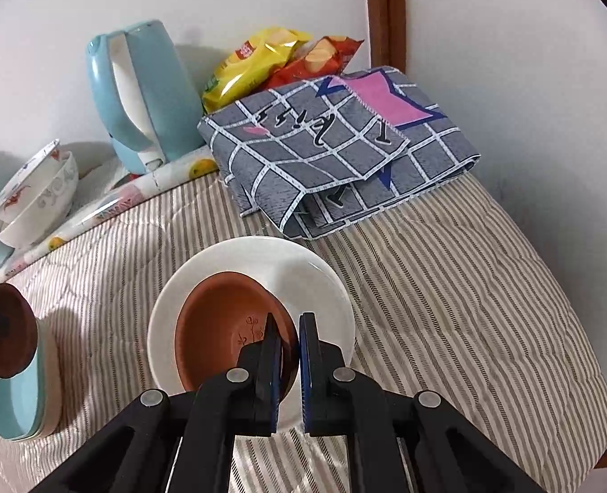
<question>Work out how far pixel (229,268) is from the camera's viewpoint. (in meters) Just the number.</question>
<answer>0.180</answer>
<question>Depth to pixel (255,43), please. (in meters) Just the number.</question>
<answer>0.320</answer>
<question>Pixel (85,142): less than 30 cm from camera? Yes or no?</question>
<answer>no</answer>
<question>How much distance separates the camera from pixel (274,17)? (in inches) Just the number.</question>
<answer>13.6</answer>
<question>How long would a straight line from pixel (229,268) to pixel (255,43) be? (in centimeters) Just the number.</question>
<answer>34.3</answer>
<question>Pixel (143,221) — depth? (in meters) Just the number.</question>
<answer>0.286</answer>
